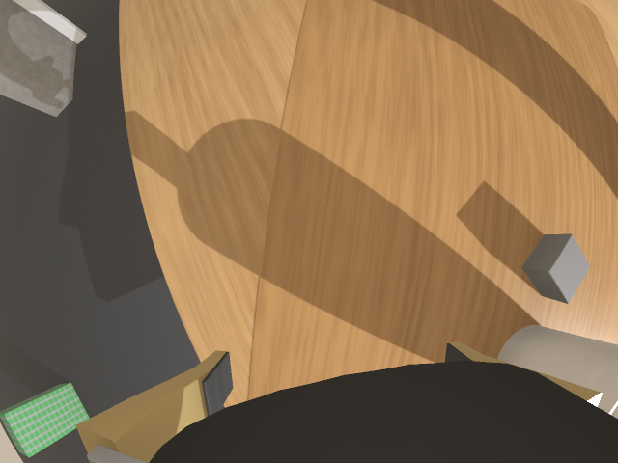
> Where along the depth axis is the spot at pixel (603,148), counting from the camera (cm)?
13.2 centimeters
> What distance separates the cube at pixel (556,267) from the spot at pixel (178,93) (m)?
0.278 meters
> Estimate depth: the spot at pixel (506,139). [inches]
5.8 inches
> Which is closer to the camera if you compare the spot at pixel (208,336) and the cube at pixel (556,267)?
the cube at pixel (556,267)
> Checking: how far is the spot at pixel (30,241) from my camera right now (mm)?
972 millimeters
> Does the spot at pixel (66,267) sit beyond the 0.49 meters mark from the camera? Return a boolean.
true
